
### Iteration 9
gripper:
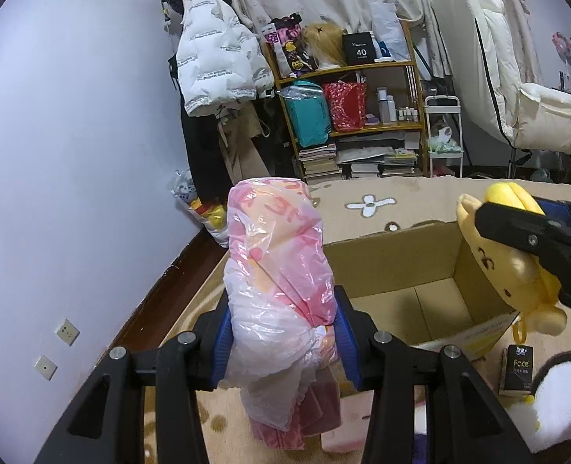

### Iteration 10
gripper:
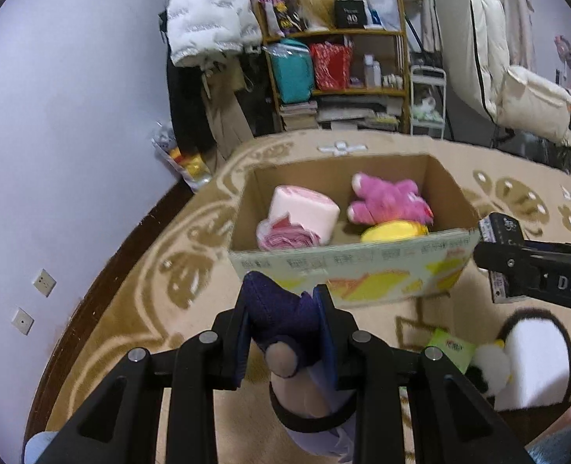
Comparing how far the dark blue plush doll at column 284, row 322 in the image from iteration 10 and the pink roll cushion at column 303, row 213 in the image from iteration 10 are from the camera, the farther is the pink roll cushion.
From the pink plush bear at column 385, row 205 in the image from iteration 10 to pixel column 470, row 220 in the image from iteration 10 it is eleven centimetres.
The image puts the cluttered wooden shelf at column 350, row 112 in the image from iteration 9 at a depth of one hundred four centimetres.
